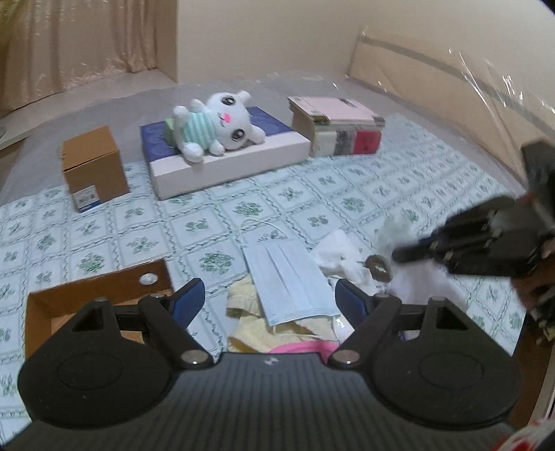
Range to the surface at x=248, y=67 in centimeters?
125.9

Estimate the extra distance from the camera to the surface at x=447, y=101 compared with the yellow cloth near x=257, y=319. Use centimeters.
81.0

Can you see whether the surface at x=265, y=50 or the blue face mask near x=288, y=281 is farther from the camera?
surface at x=265, y=50

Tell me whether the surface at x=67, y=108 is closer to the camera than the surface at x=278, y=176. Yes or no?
no

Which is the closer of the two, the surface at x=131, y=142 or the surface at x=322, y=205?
surface at x=322, y=205

